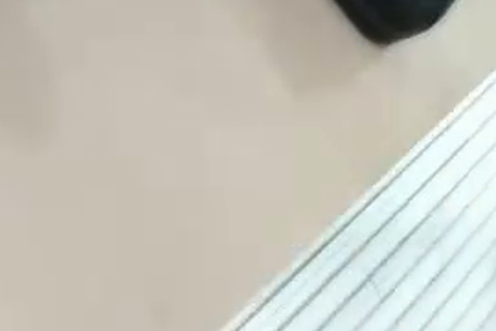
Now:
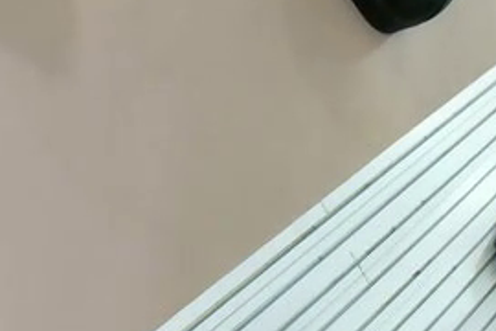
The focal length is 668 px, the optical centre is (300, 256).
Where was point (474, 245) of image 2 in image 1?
[490, 245]
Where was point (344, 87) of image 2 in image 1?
[340, 110]
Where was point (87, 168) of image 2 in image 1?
[74, 232]
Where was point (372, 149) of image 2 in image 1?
[374, 173]
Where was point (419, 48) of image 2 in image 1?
[419, 57]
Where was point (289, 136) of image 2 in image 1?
[285, 171]
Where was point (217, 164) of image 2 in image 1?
[210, 211]
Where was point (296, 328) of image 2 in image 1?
out of view
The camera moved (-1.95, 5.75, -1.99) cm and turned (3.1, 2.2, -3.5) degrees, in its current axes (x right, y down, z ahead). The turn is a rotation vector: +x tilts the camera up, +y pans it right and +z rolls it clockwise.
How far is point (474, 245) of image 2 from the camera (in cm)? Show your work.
Same point in image 1: (490, 245)
Lens distortion: too large to triangulate
Depth ≈ 82.6 cm
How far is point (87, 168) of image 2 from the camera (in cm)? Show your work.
Same point in image 1: (74, 232)
Lens distortion: too large to triangulate
Depth ≈ 43.6 cm
